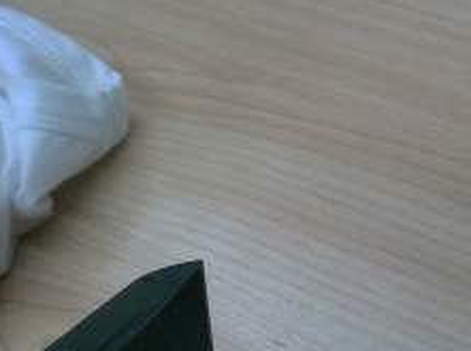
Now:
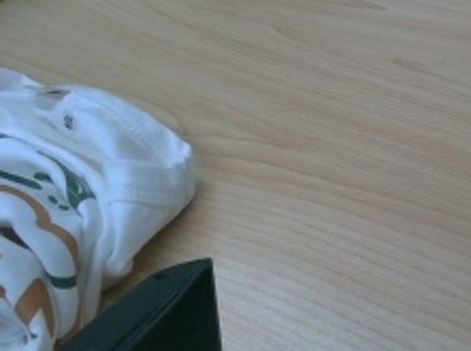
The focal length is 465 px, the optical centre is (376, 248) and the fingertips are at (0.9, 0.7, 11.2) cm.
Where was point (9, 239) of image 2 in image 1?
out of view
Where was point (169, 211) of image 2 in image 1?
[94, 146]
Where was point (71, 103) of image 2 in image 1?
out of view
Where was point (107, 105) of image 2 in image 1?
[17, 24]
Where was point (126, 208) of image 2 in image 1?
[35, 135]
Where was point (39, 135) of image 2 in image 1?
out of view
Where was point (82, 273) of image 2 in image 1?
out of view
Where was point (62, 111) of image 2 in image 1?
out of view
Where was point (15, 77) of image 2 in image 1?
out of view
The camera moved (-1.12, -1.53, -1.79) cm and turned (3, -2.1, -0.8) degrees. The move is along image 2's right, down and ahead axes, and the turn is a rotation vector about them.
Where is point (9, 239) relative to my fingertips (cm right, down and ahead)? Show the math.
In image 1: out of view, so can't triangulate
Estimated depth ≈ 15.2 cm
Right of the camera = (x - centre x) * depth / focal length = (9 - 376) * 15.2 / 465 = -12.0 cm
Down from the camera = (y - centre y) * depth / focal length = (239 - 248) * 15.2 / 465 = -0.3 cm
From the fingertips = (right, down, depth) - fingertips = (-12.0, -0.3, 15.2) - (0.9, 0.7, 11.2) = (-12.9, -1.0, 4.0) cm
Is that point where the fingertips would close? no
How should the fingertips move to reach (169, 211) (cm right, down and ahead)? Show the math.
In image 1: (94, 146)
Lens distortion: small
Without the rotation = (94, 146) rotated by (-3, 2.1, 0.8) degrees = (121, 169)
Disparity in x = 121 - 169 = -48 px
Pixels from centre = 121 - 376 = -255 px
Depth = (focal length * move right - pixels from centre * move ahead) / disparity = (465 * (-1.12) - (-255) * (-1.79)) / (-48) = (-520.8 - 456.45) / (-48) = -977.25 / (-48) = 20.4 cm
Right of the camera = (x - centre x) * depth / focal length = (169 - 376) * 20.4 / 465 = -9.1 cm
Down from the camera = (y - centre y) * depth / focal length = (211 - 248) * 20.4 / 465 = -1.6 cm
From the fingertips = (right, down, depth) - fingertips = (-9.1, -1.6, 20.4) - (0.9, 0.7, 11.2) = (-10.0, -2.3, 9.2) cm
Is that point where the fingertips would close? no
